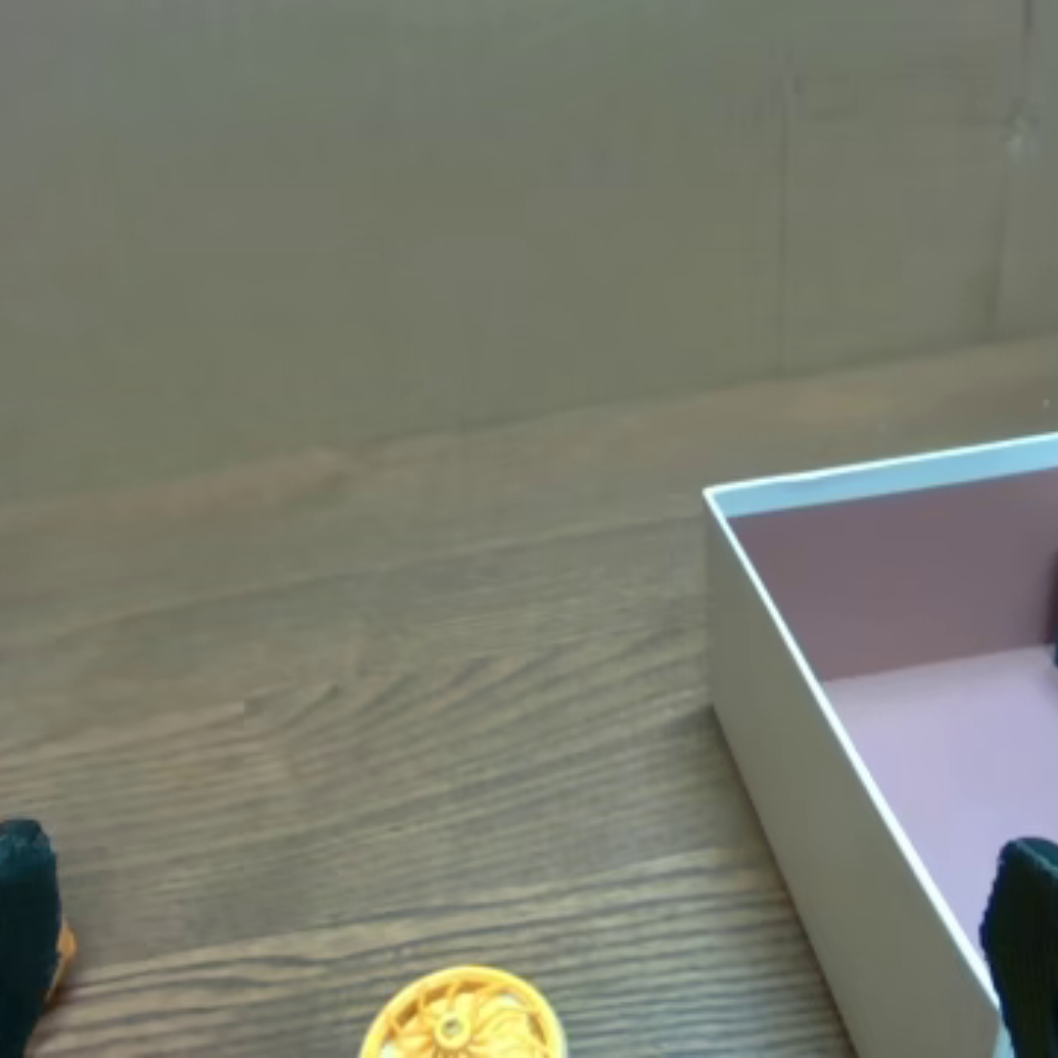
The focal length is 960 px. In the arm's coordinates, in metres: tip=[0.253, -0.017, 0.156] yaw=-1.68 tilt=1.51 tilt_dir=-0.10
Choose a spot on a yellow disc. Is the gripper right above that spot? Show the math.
Yellow disc: at (471, 1012)
Spot straight below the gripper: below the image
Error right in the image ≈ -0.030 m
Error up in the image ≈ 0.081 m
Image right, in the arm's axes = (cos(yaw), sin(yaw)) = (cos(-1.68), sin(-1.68)) = (-0.109, -0.994)
Image up, in the arm's axes = (-sin(yaw), cos(yaw)) = (0.994, -0.109)
Move = error right · image right + error up · image up = -0.030 · (-0.109, -0.994) + 0.081 · (0.994, -0.109) = (0.084, 0.021) m
New position = tip + move = (0.253, -0.017) + (0.084, 0.021) = (0.337, 0.004) m
Distance to move = √(0.084² + 0.021²) = 0.087 m
Lined up (within 0.02 m)? 0.087 ≥ 0.02, so no
